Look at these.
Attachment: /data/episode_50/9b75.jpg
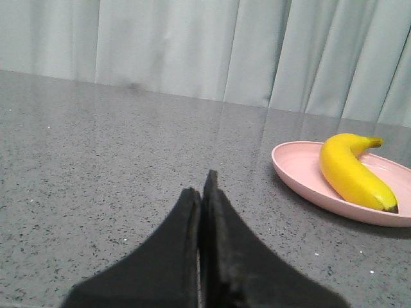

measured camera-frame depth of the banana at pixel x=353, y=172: 353 mm
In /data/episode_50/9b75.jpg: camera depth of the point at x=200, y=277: 116 mm
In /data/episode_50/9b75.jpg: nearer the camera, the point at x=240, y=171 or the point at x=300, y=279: the point at x=300, y=279
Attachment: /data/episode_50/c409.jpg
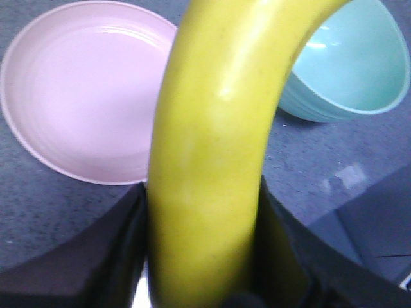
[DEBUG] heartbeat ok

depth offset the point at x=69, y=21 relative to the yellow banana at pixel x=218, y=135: 228 mm
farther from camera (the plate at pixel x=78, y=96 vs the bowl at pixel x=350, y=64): the bowl
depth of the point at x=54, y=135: 286 mm
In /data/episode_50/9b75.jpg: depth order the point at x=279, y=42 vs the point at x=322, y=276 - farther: the point at x=279, y=42
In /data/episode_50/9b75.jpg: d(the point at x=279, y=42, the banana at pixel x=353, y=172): 476 mm
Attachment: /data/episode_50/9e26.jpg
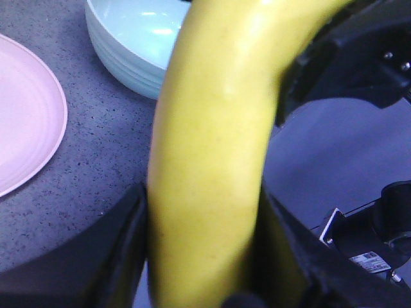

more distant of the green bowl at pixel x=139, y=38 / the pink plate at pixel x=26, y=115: the green bowl
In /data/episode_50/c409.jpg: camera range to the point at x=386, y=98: 358 mm
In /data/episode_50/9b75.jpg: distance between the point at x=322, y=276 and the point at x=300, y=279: 209 mm
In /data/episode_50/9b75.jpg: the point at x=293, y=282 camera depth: 63 mm
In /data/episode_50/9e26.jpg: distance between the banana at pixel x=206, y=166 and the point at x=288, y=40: 45 mm
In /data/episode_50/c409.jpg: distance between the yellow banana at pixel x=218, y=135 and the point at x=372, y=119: 436 mm
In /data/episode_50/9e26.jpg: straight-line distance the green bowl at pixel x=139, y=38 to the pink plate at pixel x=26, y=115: 185 mm
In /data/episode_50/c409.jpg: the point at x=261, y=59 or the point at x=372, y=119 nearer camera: the point at x=261, y=59
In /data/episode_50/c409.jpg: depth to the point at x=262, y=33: 91 mm
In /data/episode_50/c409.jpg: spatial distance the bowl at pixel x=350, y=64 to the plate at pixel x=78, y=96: 343 mm
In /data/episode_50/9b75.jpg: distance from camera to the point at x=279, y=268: 69 mm
